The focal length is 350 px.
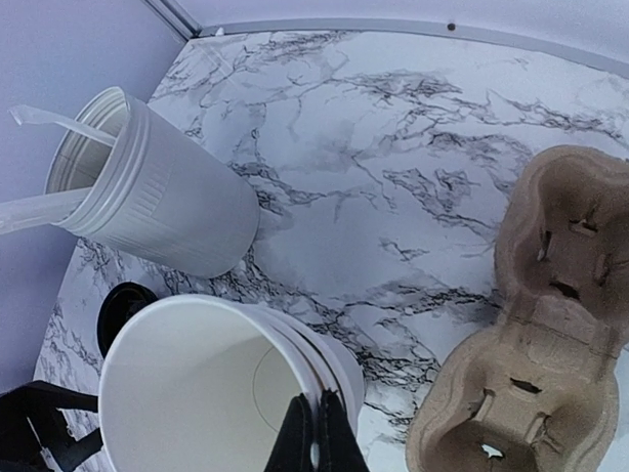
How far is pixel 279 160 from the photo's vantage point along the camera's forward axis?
0.323 metres

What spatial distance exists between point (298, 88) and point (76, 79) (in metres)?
0.354

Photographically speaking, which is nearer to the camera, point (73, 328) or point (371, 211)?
point (371, 211)

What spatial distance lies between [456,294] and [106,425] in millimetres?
213

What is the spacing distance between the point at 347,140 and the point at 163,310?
0.231m

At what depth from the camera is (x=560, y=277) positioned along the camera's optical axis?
180 millimetres

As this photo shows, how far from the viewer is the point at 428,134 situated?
0.267m

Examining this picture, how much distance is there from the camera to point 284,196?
307 mm

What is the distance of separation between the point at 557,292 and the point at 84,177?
35.5cm

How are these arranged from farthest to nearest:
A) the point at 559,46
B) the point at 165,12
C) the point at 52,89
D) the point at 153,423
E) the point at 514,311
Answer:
the point at 165,12 > the point at 52,89 > the point at 559,46 > the point at 514,311 > the point at 153,423

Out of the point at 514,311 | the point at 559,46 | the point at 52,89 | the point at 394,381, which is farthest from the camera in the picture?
the point at 52,89

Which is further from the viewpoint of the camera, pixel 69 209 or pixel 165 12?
pixel 165 12

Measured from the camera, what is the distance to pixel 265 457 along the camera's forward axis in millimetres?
150

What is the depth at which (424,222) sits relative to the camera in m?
0.248

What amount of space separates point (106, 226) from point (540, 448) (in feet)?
0.974

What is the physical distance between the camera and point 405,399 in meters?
0.215

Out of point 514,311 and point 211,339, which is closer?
point 211,339

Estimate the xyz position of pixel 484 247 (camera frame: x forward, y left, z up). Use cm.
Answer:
(22.4, -11.6, -0.8)

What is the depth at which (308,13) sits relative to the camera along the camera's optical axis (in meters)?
0.394

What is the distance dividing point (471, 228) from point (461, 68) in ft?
0.497

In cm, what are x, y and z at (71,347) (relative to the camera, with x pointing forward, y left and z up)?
(38.6, 33.0, -15.3)

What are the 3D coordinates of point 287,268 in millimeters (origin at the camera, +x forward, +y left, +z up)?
(283, 22, -26)

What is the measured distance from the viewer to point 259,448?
0.501ft
